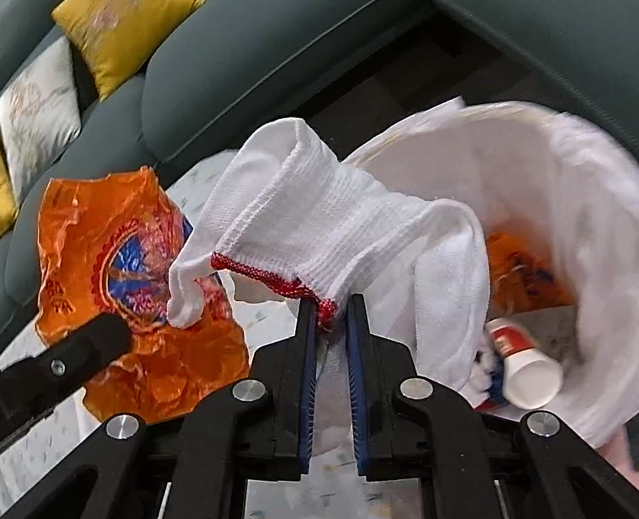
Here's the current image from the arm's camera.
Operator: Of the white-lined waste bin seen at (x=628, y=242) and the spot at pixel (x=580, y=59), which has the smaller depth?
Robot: The white-lined waste bin seen at (x=628, y=242)
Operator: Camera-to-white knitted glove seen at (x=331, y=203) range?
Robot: 12.8 cm
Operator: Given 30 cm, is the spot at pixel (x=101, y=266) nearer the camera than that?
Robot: Yep
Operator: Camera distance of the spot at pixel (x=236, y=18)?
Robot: 76.7 cm
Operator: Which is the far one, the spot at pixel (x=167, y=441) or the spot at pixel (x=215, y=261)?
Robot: The spot at pixel (x=215, y=261)
